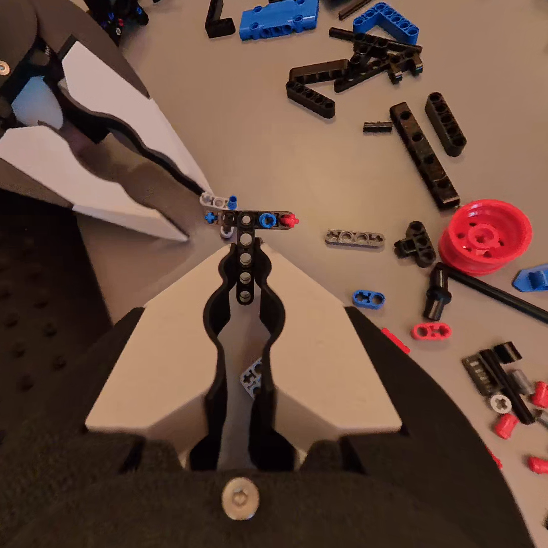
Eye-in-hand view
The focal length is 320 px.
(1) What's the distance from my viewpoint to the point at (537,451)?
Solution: 14.1 centimeters
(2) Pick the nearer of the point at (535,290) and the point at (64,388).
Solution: the point at (64,388)
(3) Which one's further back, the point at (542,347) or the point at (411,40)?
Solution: the point at (411,40)
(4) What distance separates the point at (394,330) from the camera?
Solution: 16.5 centimeters
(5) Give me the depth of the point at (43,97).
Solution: 16.1 centimeters
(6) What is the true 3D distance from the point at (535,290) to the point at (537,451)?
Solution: 6.8 centimeters
